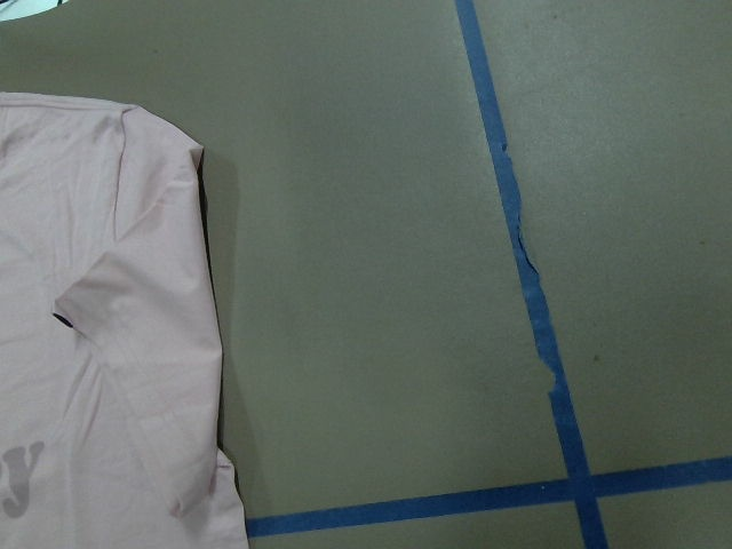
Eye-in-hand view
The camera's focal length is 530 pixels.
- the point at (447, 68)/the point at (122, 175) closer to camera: The point at (447, 68).
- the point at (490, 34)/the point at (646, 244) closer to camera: The point at (646, 244).
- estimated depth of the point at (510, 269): 27.8 centimeters.
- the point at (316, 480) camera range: 28.7 centimeters.
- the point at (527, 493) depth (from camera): 25.5 centimeters.
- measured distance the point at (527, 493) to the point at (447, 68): 23.5 centimeters.
